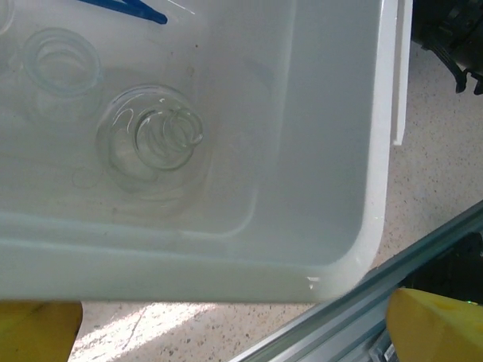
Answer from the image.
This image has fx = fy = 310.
> Please say if the white bin at column 287, row 79 is on the left or right of the tool.
Right.
> Self-check: in my camera frame, up or down to aim at the white bin at column 287, row 79?
Up.
> What's the camera's distance to the white bin at column 287, row 79?
18.6 centimeters.
